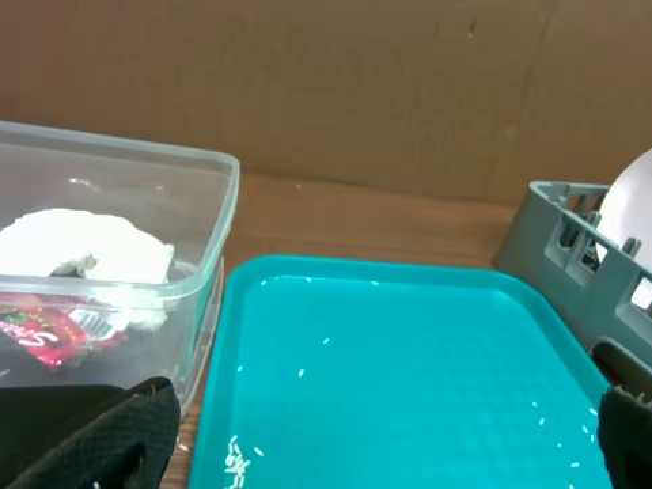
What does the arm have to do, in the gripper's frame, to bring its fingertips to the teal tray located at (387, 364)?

left 0.2 cm / down 15.6 cm / forward 19.1 cm

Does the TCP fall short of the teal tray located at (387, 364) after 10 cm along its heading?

yes

